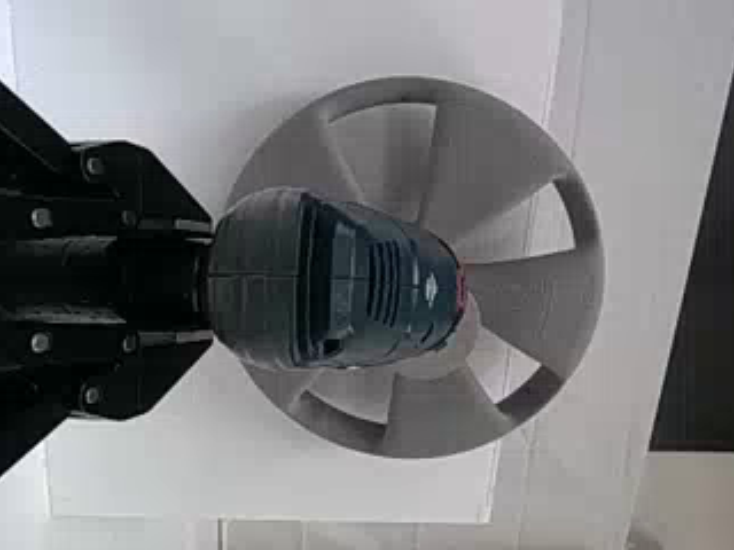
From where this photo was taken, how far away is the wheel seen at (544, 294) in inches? 13.5 inches.
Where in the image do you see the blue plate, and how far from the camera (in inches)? Not visible.
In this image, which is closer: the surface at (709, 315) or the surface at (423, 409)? The surface at (423, 409).
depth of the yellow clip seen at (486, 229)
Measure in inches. Not visible.
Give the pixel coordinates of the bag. Bag not found.
